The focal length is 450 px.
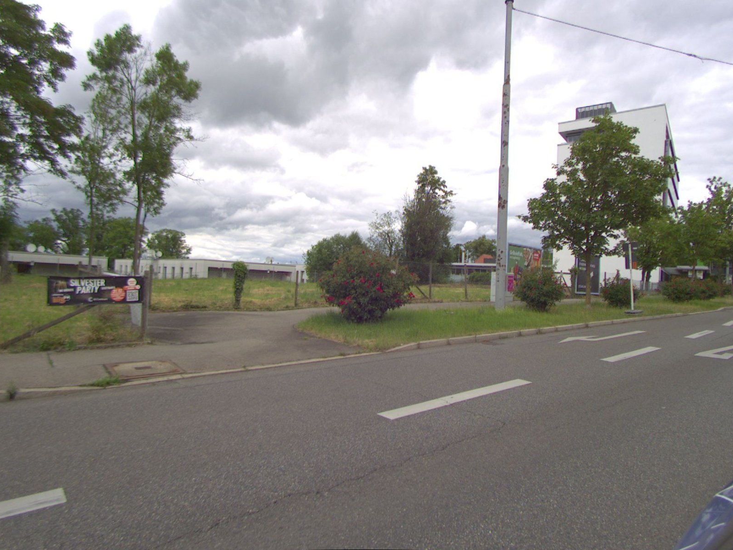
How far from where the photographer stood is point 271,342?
9.51 m

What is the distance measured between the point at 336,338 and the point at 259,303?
773cm

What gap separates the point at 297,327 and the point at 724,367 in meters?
8.90

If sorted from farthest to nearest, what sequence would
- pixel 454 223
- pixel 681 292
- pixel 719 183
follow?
pixel 454 223
pixel 719 183
pixel 681 292

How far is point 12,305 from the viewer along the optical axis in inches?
490

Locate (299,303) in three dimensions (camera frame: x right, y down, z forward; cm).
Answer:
(-250, 101, 1712)

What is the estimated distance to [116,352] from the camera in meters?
7.79

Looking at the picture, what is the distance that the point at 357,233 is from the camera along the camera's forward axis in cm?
5093

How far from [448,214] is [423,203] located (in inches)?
394

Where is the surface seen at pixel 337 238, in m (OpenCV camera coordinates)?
(-3.10, -3.85, 49.38)

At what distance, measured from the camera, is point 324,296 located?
11.9 m

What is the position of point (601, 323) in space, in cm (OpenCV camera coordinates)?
(791, 157, 1536)

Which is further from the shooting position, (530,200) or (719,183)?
(719,183)

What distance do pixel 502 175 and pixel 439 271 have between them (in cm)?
3953

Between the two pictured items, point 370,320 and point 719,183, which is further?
point 719,183

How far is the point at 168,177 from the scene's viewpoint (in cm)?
2965

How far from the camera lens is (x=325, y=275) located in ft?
38.5

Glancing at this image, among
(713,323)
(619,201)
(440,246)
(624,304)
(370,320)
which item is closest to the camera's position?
(370,320)

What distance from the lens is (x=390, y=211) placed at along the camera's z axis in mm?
53575

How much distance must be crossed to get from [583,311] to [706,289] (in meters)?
20.0

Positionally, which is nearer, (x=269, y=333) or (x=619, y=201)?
(x=269, y=333)

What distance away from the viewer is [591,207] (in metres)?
20.5

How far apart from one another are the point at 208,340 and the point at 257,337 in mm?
1052
